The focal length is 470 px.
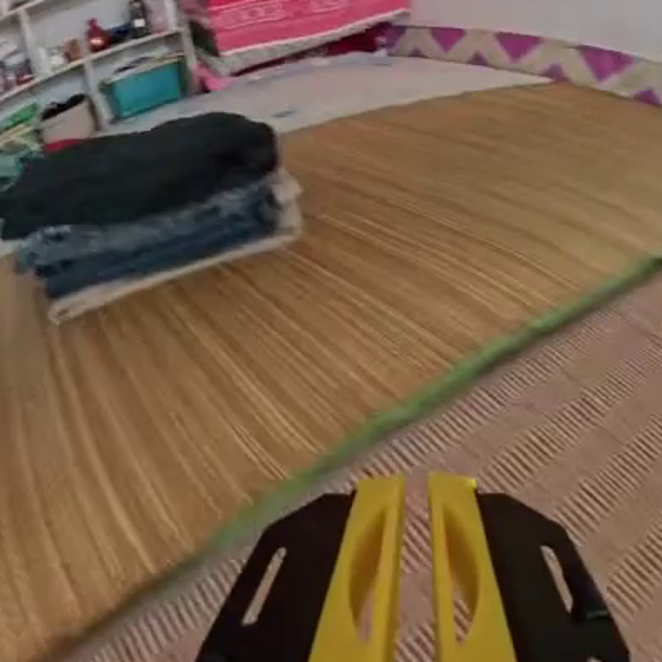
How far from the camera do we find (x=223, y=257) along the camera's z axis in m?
0.870

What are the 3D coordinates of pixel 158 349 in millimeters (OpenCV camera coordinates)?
(-253, 17, 690)

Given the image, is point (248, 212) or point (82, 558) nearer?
point (82, 558)

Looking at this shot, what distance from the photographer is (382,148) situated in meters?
1.265

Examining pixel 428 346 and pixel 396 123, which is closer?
pixel 428 346

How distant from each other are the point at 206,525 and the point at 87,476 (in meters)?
0.190

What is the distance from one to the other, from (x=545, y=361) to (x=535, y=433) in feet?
0.393

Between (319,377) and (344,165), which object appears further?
(344,165)

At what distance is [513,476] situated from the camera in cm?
43.0

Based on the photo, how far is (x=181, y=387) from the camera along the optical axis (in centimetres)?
61.3

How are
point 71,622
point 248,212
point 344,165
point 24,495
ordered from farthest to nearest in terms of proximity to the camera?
point 344,165, point 248,212, point 24,495, point 71,622

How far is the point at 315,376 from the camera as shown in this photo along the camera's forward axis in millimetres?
588

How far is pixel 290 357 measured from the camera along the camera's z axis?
62.3 centimetres

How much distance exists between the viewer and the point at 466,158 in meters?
1.143

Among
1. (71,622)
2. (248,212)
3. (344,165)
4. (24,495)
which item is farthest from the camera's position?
(344,165)

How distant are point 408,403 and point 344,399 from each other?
0.245ft

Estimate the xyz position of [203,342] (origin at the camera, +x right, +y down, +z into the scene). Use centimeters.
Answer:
(-18.1, 1.1, 67.9)

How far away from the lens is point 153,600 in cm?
38.4

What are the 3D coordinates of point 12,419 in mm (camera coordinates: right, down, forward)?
(-491, 98, 645)

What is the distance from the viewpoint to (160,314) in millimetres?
765

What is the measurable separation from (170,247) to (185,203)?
8.1 cm

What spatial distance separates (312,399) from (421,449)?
0.149m

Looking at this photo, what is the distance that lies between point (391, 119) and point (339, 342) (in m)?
1.144
